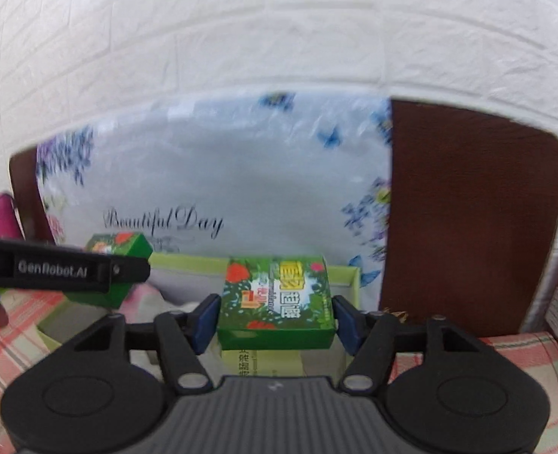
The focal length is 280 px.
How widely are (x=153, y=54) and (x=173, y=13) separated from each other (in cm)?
5.2

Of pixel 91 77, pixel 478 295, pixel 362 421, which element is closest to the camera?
pixel 362 421

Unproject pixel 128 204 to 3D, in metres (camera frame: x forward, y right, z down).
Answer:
(0.296, -0.175, -0.026)

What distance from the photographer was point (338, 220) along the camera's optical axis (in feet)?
0.815

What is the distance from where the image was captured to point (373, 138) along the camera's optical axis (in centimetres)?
21.6

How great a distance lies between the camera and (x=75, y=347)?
5.9 centimetres

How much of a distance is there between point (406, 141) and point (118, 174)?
0.300 meters

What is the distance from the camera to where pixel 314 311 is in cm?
12.1

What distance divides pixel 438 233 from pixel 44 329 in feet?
1.271

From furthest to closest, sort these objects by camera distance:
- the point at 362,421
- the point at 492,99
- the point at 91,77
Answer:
the point at 91,77, the point at 492,99, the point at 362,421

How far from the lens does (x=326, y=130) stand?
22.2 cm

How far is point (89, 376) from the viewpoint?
48mm

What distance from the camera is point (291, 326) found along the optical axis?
0.116 m

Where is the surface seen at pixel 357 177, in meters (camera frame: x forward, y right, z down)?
(0.231, 0.067, -0.042)

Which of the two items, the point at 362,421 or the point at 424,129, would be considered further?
the point at 424,129

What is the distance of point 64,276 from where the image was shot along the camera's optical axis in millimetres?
98

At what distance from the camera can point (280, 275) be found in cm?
14.0

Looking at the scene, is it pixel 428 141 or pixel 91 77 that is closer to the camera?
pixel 428 141

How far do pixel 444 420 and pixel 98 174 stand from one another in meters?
0.371

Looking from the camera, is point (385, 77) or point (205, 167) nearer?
point (385, 77)

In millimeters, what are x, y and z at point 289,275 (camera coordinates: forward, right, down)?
(140, 5, 24)

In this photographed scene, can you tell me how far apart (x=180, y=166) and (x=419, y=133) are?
0.731 ft

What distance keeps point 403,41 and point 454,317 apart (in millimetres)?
287
